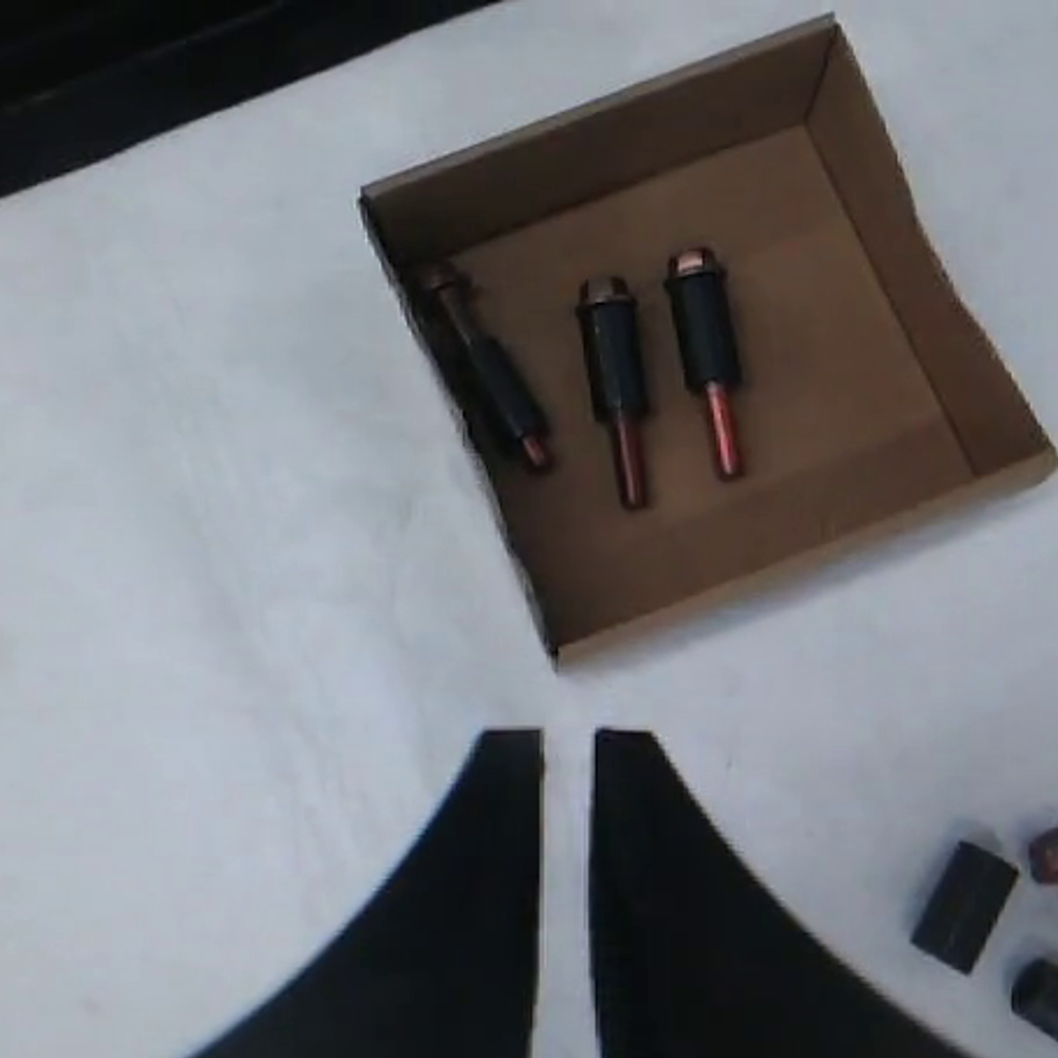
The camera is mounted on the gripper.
How much length does the loose sleeves located at (963, 905) have?
(A) 2 centimetres (B) 3 centimetres
Answer:
B
depth from camera for the box located at (791, 570)
(A) 96 centimetres (B) 55 centimetres (C) 32 centimetres
Answer:
C
